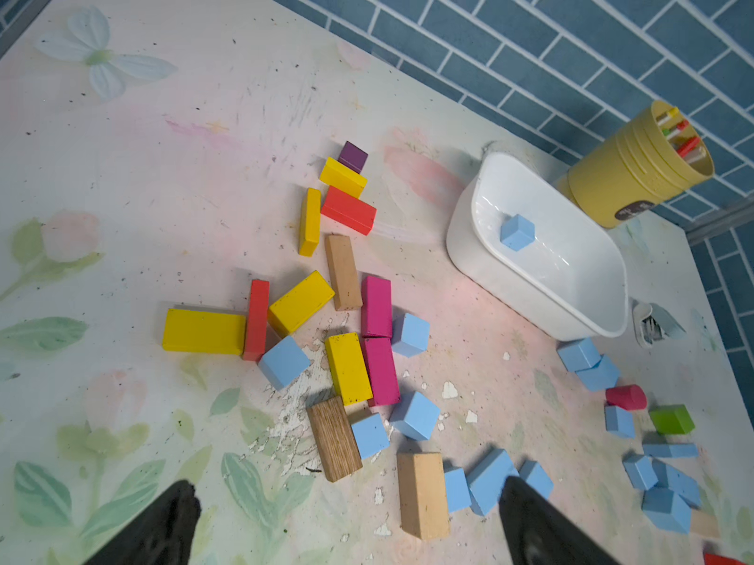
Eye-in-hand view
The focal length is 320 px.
Prompt: How far in front of the tool tip does the blue block located at (414, 416) sit along the tool axis, ignoring sideways offset?
Response: 14.4 centimeters

Prompt: How far from the tips of my gripper is the light blue cube located at (411, 328)?
Response: 22.5 centimeters

Prompt: How far is it, along the gripper's heading, from the fingertips to the red block located at (258, 314)?
Response: 16.4 centimeters

Prompt: Give the lateral move that would center the gripper on the blue block located at (414, 416).
Response: right: 6.0 centimeters

Prompt: Tell me if the tool tip is pointed at the red block located at (258, 314) with no more than 4 centimeters of miss. True or false?
Response: false

